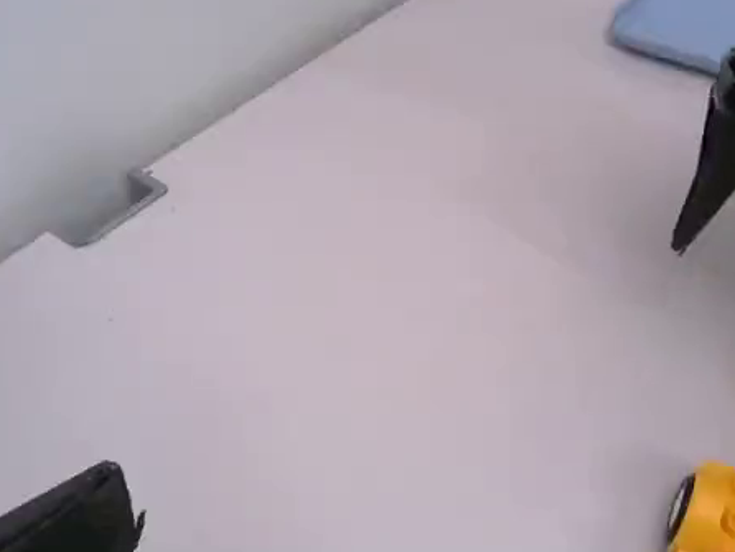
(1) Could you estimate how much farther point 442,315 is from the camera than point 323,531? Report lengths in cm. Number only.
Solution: 6.7
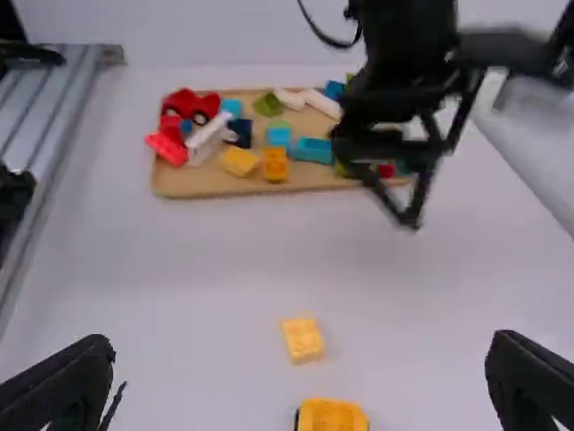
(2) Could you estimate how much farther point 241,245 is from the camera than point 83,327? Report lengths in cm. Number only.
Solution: 8.2
